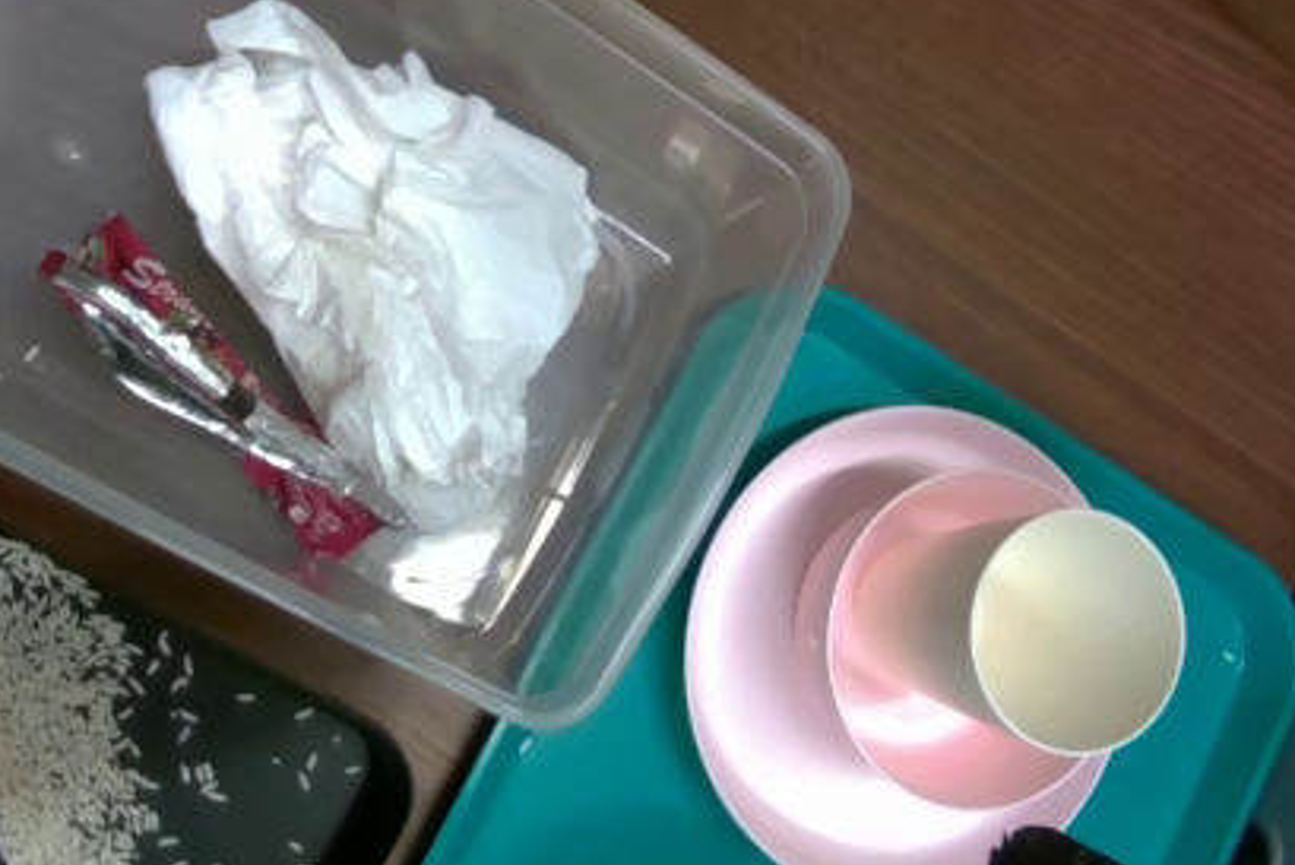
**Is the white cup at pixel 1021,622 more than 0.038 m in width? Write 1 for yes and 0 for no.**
1

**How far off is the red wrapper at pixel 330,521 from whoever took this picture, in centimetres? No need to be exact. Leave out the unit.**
34

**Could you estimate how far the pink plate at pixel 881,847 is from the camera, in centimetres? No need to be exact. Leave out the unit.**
39

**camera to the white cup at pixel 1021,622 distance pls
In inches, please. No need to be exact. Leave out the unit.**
13

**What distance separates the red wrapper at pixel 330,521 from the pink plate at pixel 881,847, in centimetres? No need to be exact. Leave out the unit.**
24

